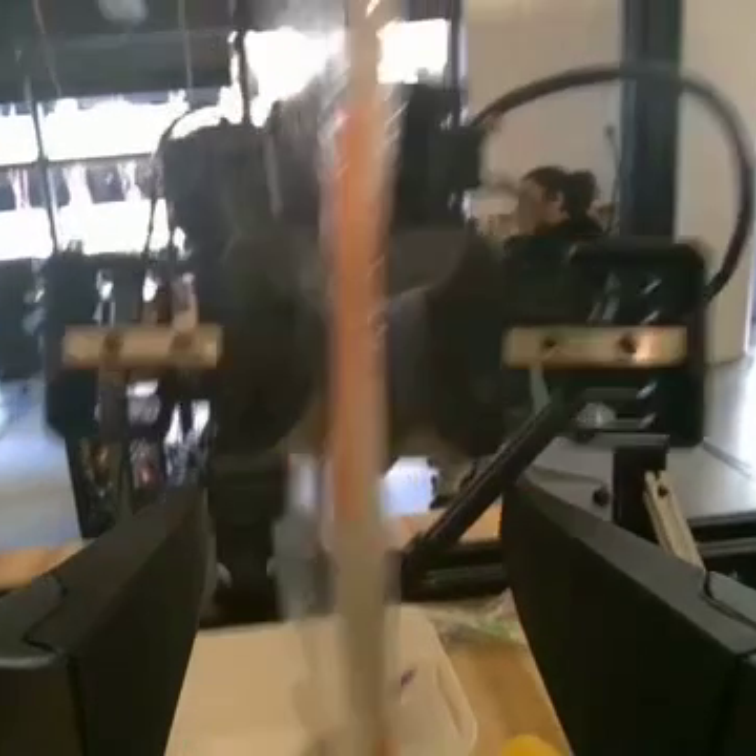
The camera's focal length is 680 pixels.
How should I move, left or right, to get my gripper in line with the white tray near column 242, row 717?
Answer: Left
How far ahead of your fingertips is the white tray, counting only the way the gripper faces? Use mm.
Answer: 260 millimeters
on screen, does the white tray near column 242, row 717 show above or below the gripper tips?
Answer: Below
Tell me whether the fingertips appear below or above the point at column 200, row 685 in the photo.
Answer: Above
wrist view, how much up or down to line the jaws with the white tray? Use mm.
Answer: 316 millimeters down
